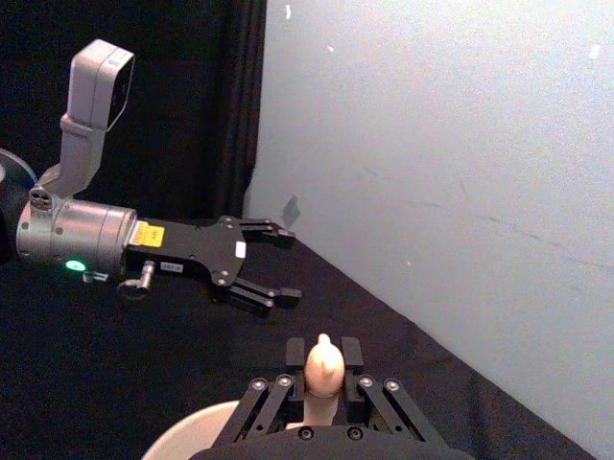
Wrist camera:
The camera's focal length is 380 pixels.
Which of the two, point x=596, y=280 or point x=162, y=16, is further from the camera? Answer: point x=162, y=16
camera to point x=141, y=281 distance pls
I need it in inches. Answer: 11.4
Can you tell me which is farther away, point x=439, y=95 or point x=328, y=133? Answer: point x=328, y=133
At what distance from the camera does point x=87, y=19 appear? I need it in inches. Answer: 29.2
